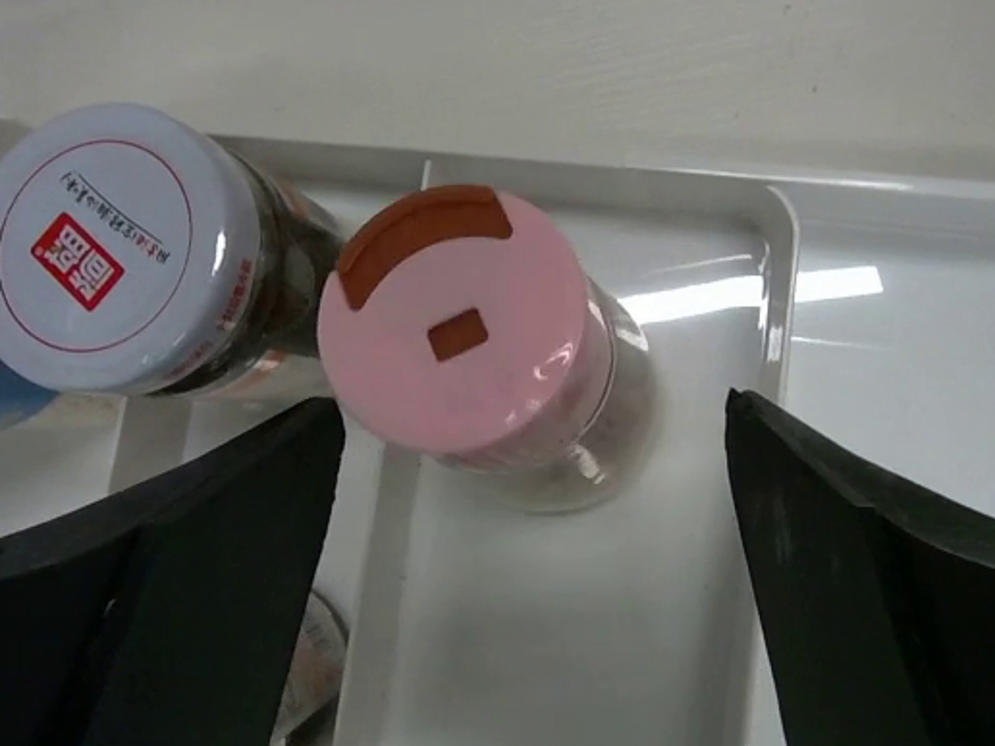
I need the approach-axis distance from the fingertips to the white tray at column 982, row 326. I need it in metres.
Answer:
~0.056 metres.
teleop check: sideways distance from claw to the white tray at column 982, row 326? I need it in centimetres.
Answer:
Right 12.8 centimetres.
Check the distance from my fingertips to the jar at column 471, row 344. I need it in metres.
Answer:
~0.029 metres.
